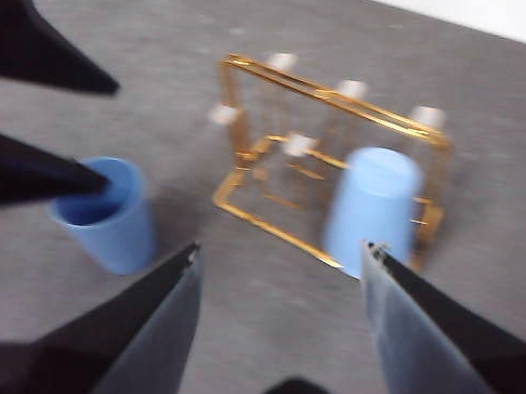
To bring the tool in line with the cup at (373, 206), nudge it right.
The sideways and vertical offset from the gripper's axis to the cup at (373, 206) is 7cm to the right and 11cm down.
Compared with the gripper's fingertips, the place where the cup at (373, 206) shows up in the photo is higher.
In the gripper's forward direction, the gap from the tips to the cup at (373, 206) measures 25cm.
